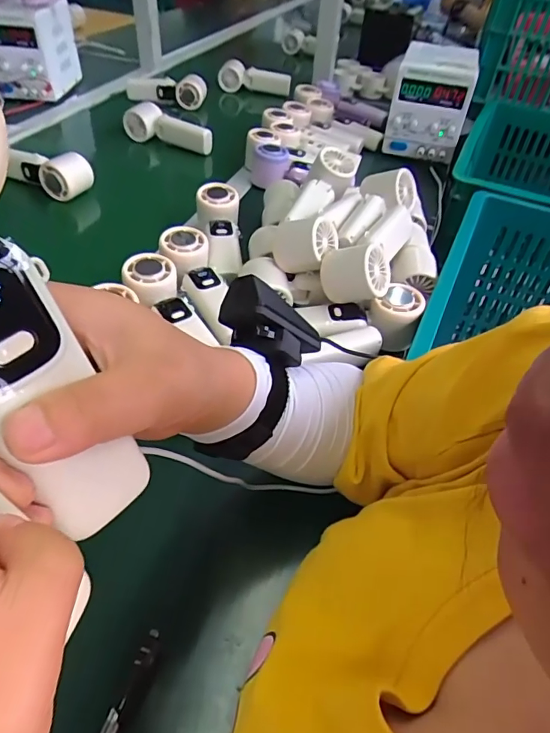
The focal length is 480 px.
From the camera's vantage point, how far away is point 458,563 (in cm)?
21.2

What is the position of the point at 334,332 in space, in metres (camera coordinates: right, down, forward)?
(0.061, -0.035, 0.490)

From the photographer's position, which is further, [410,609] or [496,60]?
[496,60]

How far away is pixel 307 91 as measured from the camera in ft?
3.064

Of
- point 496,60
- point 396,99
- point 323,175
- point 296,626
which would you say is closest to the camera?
point 296,626

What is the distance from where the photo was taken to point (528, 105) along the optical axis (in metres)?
0.959

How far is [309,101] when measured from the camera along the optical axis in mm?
909

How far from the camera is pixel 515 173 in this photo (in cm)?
102.3

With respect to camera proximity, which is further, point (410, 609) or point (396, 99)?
point (396, 99)

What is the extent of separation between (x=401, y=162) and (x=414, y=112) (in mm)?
98

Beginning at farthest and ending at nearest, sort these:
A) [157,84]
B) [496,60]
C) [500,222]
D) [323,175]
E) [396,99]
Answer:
[157,84], [496,60], [396,99], [500,222], [323,175]

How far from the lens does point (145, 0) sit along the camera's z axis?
3.799 feet

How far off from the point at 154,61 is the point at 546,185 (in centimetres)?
105.0

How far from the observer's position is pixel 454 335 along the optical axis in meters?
0.877

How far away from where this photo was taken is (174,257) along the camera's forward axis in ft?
1.744

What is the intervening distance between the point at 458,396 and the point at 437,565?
0.283 feet

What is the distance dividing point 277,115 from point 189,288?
486 mm

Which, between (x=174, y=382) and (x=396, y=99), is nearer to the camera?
(x=174, y=382)

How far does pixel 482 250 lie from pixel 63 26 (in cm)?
93.9

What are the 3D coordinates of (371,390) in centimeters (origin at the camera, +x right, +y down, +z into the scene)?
(6.6, 1.6, 32.8)

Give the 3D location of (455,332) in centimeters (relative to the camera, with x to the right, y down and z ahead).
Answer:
(32.8, -6.1, 87.1)

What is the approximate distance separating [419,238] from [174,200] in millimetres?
512

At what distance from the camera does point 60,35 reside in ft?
3.174
